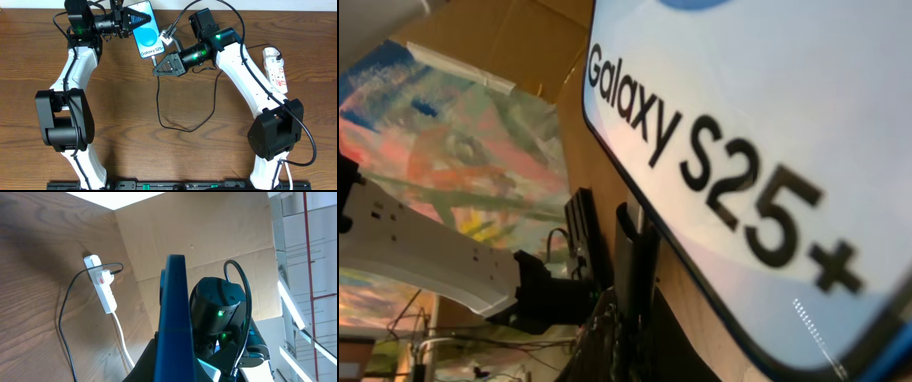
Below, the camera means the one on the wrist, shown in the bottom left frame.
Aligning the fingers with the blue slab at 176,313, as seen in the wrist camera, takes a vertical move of 0.9 in up.
